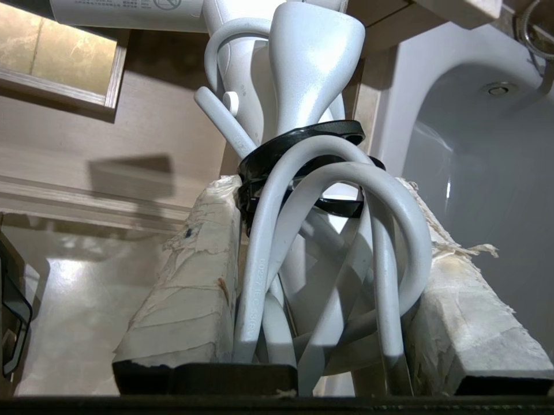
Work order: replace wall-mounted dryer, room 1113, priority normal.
what is distance of point <472, 88> to the camera
[inches]
I'd estimate 30.7 inches.
How far does point <472, 88> sit from point <14, 140> in inches?
Estimated: 34.9 inches.
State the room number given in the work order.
Room 1113
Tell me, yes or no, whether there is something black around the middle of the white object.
Yes, there is.
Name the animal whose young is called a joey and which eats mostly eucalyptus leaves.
The koala
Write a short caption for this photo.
Hair dryer and looped cord in a gripper
How far does point <216, 145> sit from the spot at <497, 166> in inches?
~29.3 inches
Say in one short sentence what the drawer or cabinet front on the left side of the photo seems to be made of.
It seems to be made of wood or a wood-look material.
